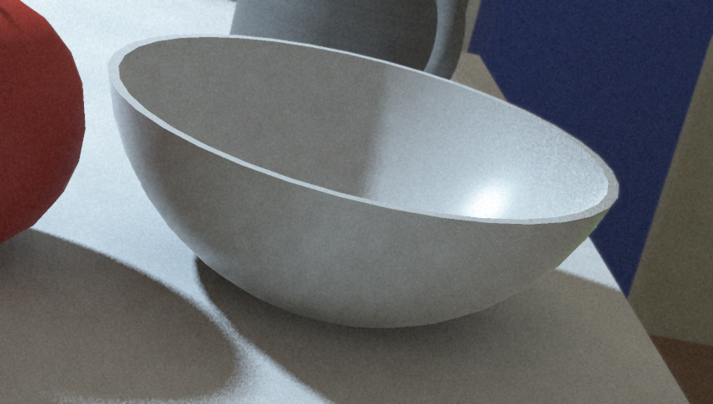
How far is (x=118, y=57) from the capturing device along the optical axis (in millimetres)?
446

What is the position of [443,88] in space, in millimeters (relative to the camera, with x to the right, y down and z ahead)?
(27, -35, 510)

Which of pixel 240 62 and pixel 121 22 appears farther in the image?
pixel 121 22

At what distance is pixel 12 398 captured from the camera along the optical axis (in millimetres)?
353

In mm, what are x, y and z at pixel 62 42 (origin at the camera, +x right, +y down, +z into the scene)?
(-74, -40, 411)

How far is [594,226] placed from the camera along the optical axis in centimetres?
42.6

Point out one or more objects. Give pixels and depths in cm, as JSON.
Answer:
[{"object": "bowl", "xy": [357, 153], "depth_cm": 50.9}]

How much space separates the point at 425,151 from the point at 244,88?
60 millimetres

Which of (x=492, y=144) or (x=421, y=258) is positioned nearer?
(x=421, y=258)

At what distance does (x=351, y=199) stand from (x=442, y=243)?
2.6cm

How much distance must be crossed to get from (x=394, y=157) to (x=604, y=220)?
1.530 meters

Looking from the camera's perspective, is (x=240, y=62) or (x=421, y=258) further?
(x=240, y=62)

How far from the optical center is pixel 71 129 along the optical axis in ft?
1.318

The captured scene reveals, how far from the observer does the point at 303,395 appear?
15.32 inches

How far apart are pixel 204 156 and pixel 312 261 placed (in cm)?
3.6

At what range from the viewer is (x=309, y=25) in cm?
60.0

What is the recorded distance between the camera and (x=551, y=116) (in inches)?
77.05

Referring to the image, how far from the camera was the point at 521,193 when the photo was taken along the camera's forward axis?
486 millimetres
